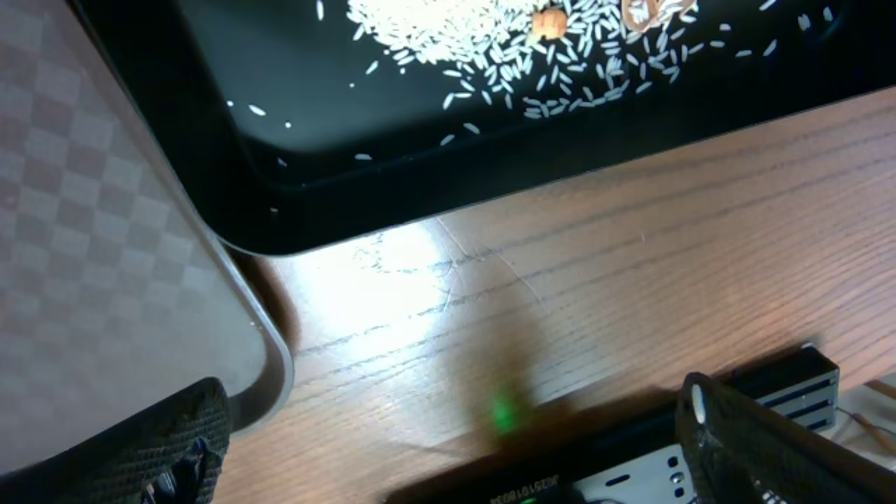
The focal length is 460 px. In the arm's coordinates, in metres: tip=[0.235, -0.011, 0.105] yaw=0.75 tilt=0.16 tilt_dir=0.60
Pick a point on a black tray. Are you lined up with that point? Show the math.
Black tray: at (284, 193)
Spot straight below the gripper: (402, 211)
Offset right in the image: about -0.048 m
Offset up in the image: about 0.012 m
Image right, in the arm's axes = (cos(yaw), sin(yaw)) = (cos(0.75), sin(0.75)) = (0.732, 0.682)
Image up, in the arm's axes = (-sin(yaw), cos(yaw)) = (-0.682, 0.732)
Move = offset right * image right + offset up * image up = -0.048 * (0.732, 0.682) + 0.012 * (-0.682, 0.732) = (-0.043, -0.024) m
New position = tip + move = (0.235, -0.011) + (-0.043, -0.024) = (0.192, -0.035) m
Length of the move = sqrt((-0.043)^2 + (-0.024)^2) = 0.049 m
Lined up (within 0.02 m)? 0.049 >= 0.02, so no
